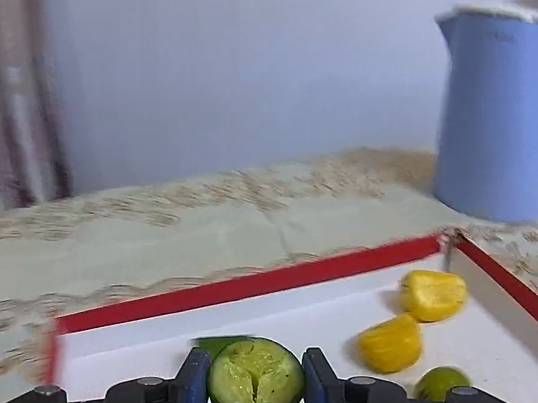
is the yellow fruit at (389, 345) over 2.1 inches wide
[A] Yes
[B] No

B

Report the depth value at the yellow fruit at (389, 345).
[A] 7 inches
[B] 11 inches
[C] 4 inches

B

